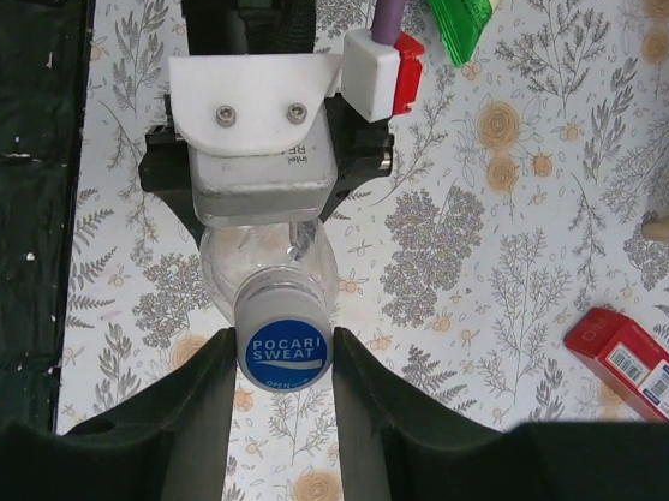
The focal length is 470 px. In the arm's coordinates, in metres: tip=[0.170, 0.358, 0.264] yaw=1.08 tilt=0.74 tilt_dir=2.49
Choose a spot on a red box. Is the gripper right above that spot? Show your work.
Red box: at (607, 339)
Spot straight below the gripper: (284, 338)
Error right in the image: about 0.313 m
Error up in the image: about -0.072 m
Image right, in the arm's axes = (cos(yaw), sin(yaw)) = (cos(1.08), sin(1.08)) = (0.471, 0.882)
Image up, in the arm's axes = (-sin(yaw), cos(yaw)) = (-0.882, 0.471)
Move = error right * image right + error up * image up = 0.313 * (0.471, 0.882) + (-0.072) * (-0.882, 0.471) = (0.211, 0.242) m
Target = tip + move = (0.170, 0.358) + (0.211, 0.242) = (0.381, 0.600) m
Length of the move = sqrt(0.211^2 + 0.242^2) = 0.321 m
Lined up (within 0.02 m)? 0.321 >= 0.02, so no
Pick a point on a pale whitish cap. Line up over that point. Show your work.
Pale whitish cap: at (281, 320)
Spot straight below the gripper: (284, 338)
Error right in the image: about -0.002 m
Error up in the image: about 0.009 m
Image right, in the arm's axes = (cos(yaw), sin(yaw)) = (cos(1.08), sin(1.08)) = (0.471, 0.882)
Image up, in the arm's axes = (-sin(yaw), cos(yaw)) = (-0.882, 0.471)
Move = error right * image right + error up * image up = -0.002 * (0.471, 0.882) + 0.009 * (-0.882, 0.471) = (-0.009, 0.002) m
Target = tip + move = (0.170, 0.358) + (-0.009, 0.002) = (0.161, 0.360) m
Length of the move = sqrt((-0.009)^2 + 0.002^2) = 0.009 m
Lined up already (within 0.02 m)? 0.009 < 0.02, so yes
